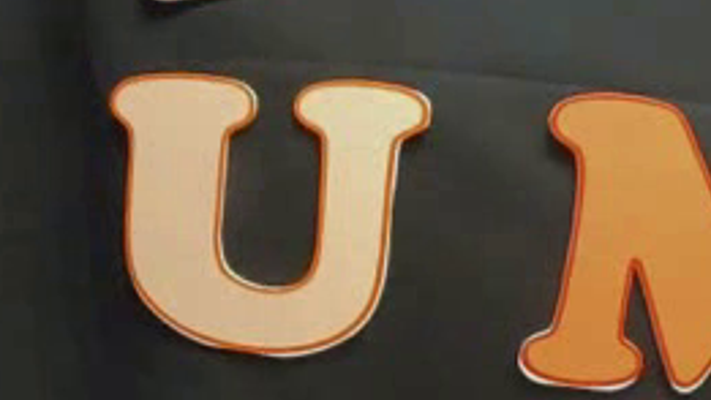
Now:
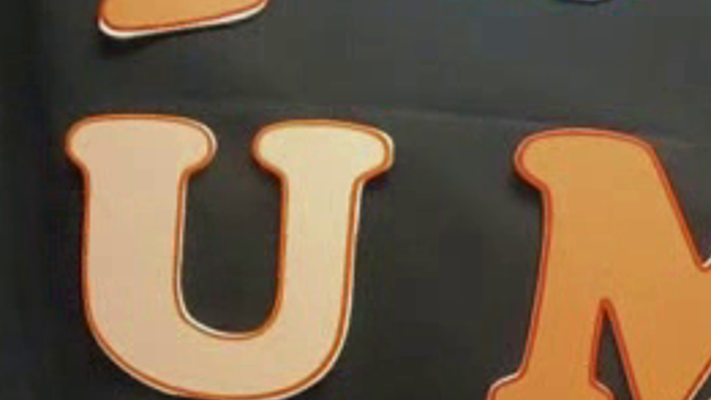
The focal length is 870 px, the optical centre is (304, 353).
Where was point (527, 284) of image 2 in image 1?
[559, 244]
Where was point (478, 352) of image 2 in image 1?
[511, 308]
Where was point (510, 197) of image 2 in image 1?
[545, 159]
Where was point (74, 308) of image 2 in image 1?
[117, 262]
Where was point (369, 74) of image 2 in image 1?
[407, 38]
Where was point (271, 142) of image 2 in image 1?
[311, 102]
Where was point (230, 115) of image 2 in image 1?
[271, 76]
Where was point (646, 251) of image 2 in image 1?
[677, 215]
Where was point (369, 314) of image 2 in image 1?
[405, 270]
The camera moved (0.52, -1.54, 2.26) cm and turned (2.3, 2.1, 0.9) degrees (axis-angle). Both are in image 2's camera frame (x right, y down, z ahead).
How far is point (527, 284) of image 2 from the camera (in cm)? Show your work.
Same point in image 1: (559, 244)
Lens distortion: too large to triangulate
Depth by eye ≈ 78.9 cm
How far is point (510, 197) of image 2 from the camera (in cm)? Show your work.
Same point in image 1: (545, 159)
Lens distortion: too large to triangulate
Depth by eye ≈ 78.2 cm
